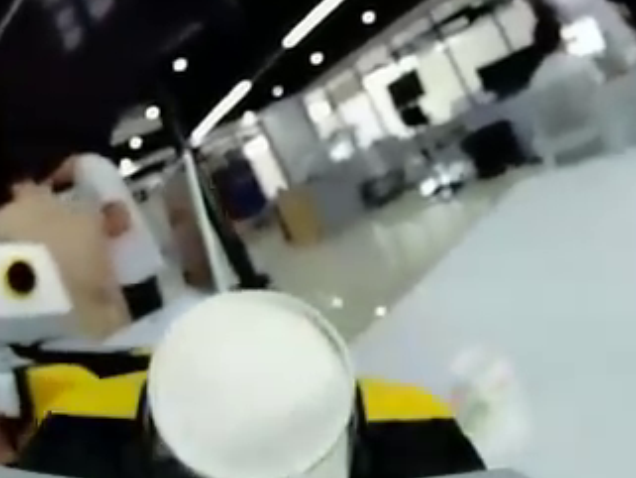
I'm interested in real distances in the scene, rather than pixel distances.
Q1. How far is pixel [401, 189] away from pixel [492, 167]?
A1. 1.50 meters

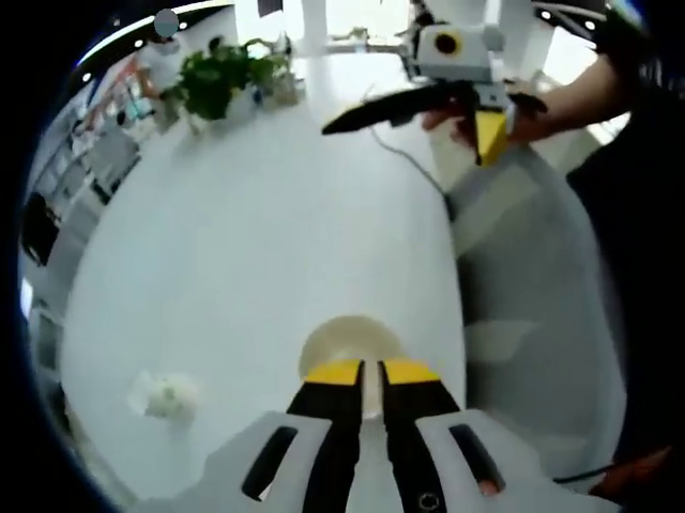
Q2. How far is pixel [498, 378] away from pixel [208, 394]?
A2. 0.36 meters

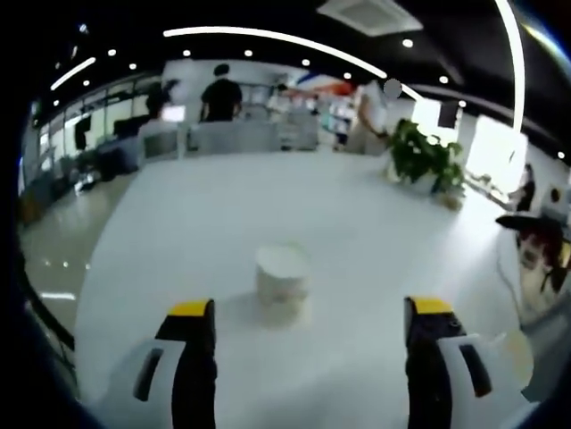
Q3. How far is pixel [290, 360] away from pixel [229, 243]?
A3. 0.22 meters

